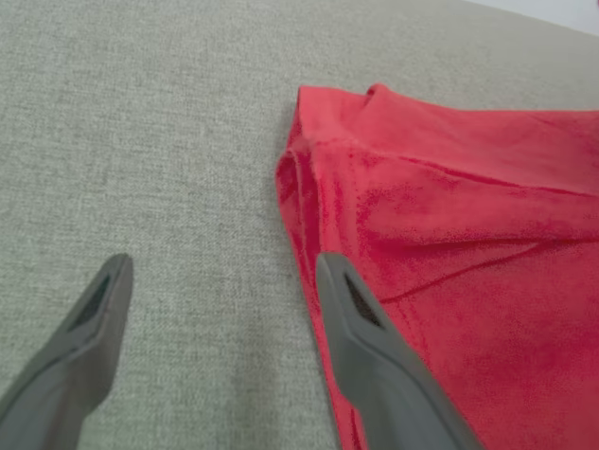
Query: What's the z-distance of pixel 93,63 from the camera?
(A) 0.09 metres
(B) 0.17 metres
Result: (B) 0.17 metres
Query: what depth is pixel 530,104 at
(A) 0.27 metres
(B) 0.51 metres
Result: (A) 0.27 metres
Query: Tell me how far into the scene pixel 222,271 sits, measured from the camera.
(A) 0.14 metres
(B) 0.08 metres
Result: (A) 0.14 metres
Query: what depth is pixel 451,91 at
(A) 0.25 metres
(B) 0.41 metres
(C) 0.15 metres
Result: (A) 0.25 metres
